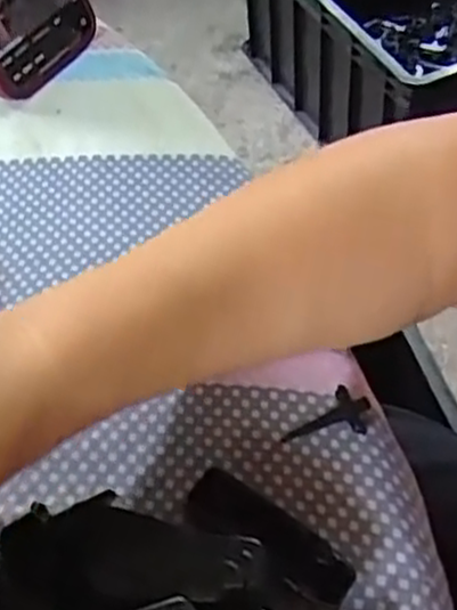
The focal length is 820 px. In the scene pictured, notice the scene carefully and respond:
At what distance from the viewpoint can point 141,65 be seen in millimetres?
431

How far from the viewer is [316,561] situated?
0.259 meters

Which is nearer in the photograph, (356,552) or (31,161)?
(356,552)

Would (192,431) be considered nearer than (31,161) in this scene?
Yes

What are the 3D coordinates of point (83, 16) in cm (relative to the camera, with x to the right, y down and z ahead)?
(-8.0, -16.0, 44.2)

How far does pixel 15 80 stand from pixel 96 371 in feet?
0.769

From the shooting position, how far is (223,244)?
0.270 meters

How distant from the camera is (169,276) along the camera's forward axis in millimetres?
255

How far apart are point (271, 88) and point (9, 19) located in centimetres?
132.6

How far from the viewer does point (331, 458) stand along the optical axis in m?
0.291

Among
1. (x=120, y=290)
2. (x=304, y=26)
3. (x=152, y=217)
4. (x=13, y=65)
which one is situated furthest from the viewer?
(x=304, y=26)

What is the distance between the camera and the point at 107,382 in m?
0.239

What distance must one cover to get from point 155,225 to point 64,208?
4.5 cm

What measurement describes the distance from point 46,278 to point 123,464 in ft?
0.311

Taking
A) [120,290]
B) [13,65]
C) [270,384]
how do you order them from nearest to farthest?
[120,290]
[270,384]
[13,65]

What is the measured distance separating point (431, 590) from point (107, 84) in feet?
0.932

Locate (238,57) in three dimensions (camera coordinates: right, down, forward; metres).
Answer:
(0.023, -0.537, 1.754)

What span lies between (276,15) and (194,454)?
141.4 cm

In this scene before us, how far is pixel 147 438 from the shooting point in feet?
0.980

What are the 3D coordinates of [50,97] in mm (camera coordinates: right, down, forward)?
(-92, -107, 415)

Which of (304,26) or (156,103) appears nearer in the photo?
(156,103)

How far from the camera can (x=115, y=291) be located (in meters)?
0.248

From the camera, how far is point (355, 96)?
1.335 m
